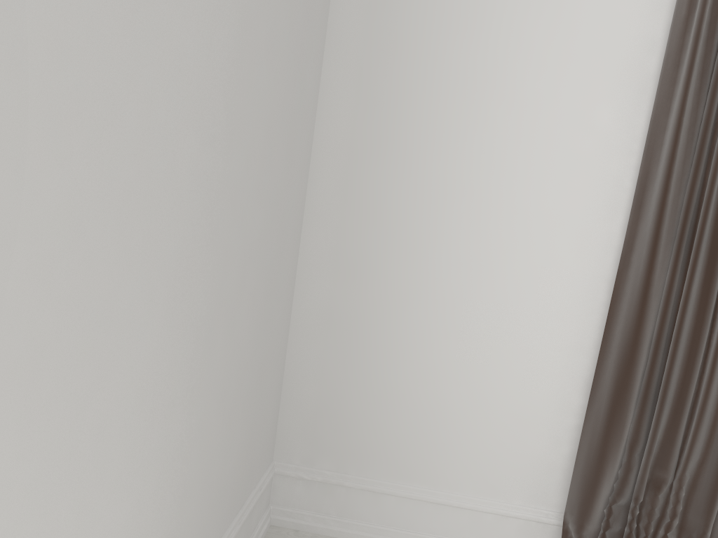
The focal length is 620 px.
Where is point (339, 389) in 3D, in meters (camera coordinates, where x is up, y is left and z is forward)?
(-0.39, 0.06, 2.03)

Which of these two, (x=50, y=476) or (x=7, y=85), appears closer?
(x=7, y=85)

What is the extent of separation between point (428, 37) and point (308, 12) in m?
0.42

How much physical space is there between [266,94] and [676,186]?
1170 mm

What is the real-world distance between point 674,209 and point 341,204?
0.97 metres

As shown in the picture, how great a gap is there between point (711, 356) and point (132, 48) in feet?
5.52

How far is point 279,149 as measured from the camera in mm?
1584

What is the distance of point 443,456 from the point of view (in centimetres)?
200

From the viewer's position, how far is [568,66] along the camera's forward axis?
186 centimetres

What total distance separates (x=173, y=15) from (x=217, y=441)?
0.92 meters

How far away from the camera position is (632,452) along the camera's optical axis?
1.82 m

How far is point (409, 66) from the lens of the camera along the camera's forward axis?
1917mm

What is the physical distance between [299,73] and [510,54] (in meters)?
0.67

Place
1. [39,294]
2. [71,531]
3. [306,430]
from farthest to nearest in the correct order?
[306,430]
[71,531]
[39,294]

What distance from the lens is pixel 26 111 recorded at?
617mm

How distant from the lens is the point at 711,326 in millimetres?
1780

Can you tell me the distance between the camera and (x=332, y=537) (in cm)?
204

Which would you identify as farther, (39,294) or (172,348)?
(172,348)

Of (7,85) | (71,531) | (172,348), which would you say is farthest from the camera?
(172,348)

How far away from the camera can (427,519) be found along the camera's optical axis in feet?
6.63

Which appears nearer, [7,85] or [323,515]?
[7,85]

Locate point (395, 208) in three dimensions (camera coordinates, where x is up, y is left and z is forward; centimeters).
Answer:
(19, -12, 196)

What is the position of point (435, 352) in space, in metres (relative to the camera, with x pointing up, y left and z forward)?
(-0.27, -0.24, 1.98)
